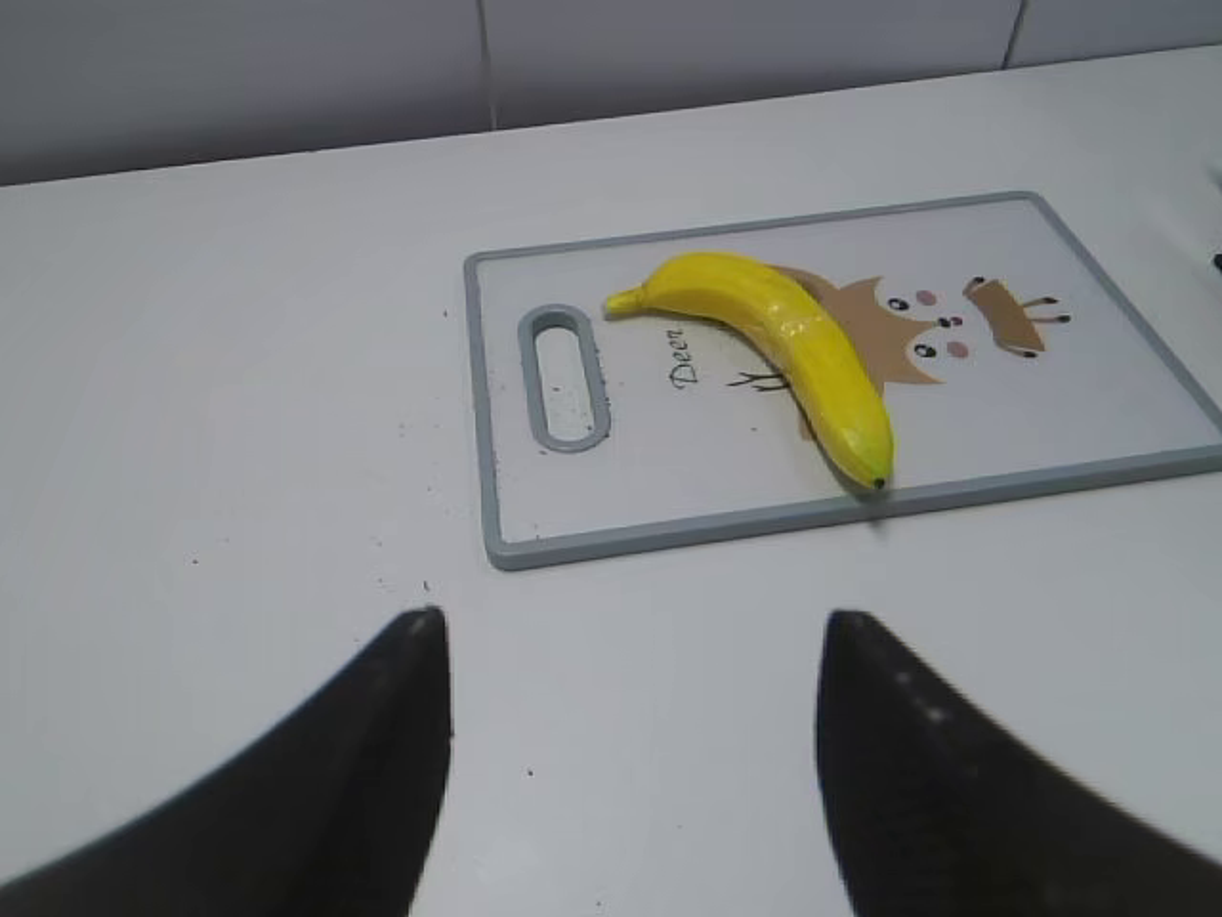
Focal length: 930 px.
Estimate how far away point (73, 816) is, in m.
0.351
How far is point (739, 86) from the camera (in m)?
0.703
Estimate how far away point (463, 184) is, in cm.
62.4
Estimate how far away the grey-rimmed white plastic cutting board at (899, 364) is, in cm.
49.6
